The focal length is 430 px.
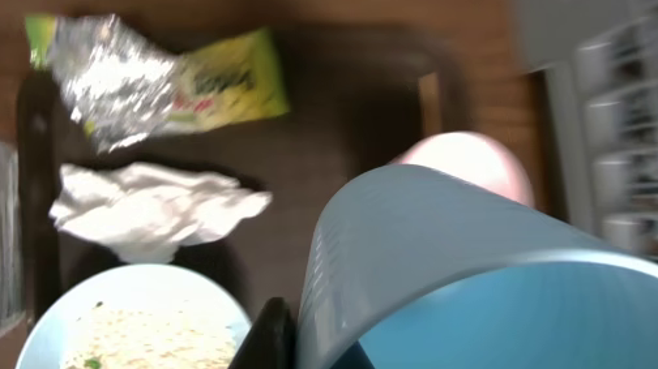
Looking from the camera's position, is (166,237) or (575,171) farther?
(575,171)

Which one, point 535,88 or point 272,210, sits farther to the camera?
point 535,88

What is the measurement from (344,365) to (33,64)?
27.9cm

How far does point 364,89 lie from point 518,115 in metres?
0.130

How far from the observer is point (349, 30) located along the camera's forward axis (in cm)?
30.8

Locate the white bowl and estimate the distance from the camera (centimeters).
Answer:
(128,340), 24.1 centimeters

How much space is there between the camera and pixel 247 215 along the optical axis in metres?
0.259

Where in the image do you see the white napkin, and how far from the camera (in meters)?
[156, 207], 0.238 meters

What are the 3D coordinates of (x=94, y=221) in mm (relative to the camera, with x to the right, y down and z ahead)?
(-131, 20, 229)

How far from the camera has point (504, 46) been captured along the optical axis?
347 mm

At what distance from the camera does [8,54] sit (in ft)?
0.806

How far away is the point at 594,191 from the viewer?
297mm

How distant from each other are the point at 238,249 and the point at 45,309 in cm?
11.6

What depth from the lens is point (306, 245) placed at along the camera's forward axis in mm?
286

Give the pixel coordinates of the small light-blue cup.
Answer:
(482, 294)

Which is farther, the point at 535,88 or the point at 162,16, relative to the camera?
the point at 535,88

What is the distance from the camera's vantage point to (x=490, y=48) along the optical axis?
34.3 centimetres

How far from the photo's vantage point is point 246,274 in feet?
0.898

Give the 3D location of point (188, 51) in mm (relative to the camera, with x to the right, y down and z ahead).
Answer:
(-94, -89, 274)

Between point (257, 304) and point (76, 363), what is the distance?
10.7cm
